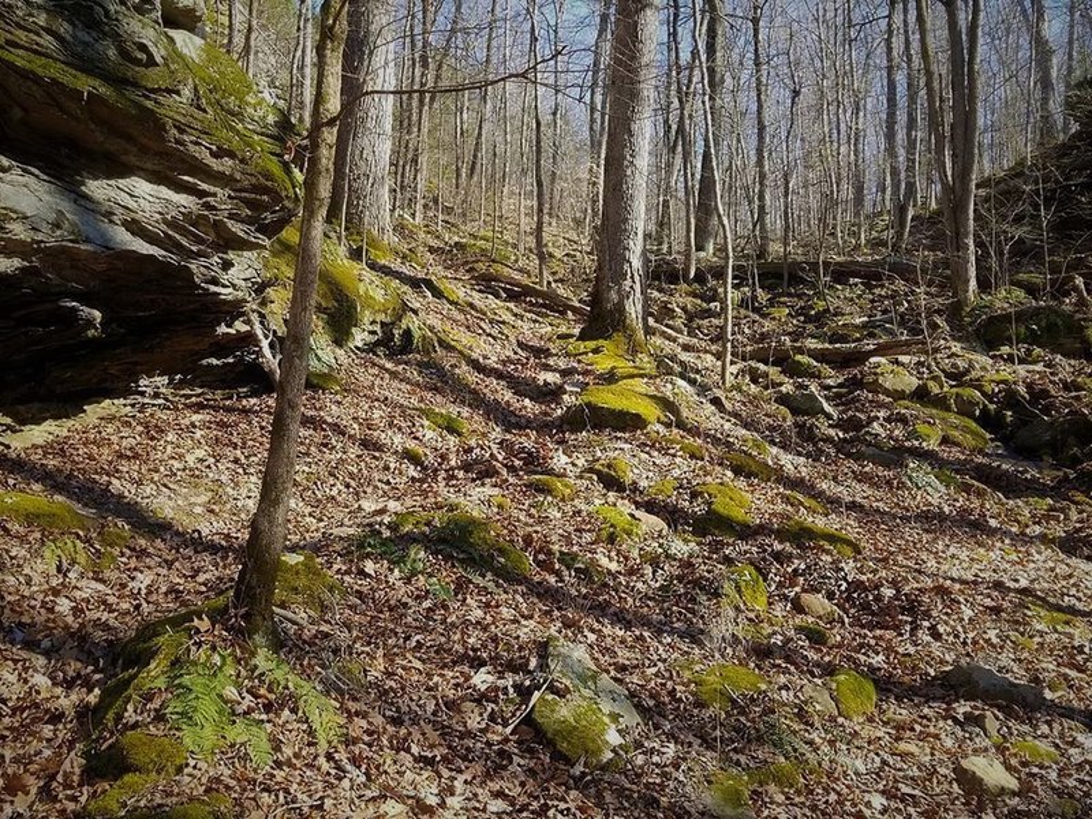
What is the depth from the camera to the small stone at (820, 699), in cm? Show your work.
Opposite edges: (810, 682), (830, 716)
True size parallel to the image plane: about 28.3 cm
Size in the image = sqrt((830 - 810)^2 + (716 - 682)^2) = 39 px
Focal length: about 670 px
Depth = focal length * true size / size in the image = 670 * 28.3 / 39 = 486.2 cm
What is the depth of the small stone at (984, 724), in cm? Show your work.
Opposite edges: (967, 711), (999, 737)
True size parallel to the image plane: about 30.2 cm
Size in the image = sqrt((999 - 967)^2 + (737 - 711)^2) = 41 px
Depth = focal length * true size / size in the image = 670 * 30.2 / 41 = 493.5 cm
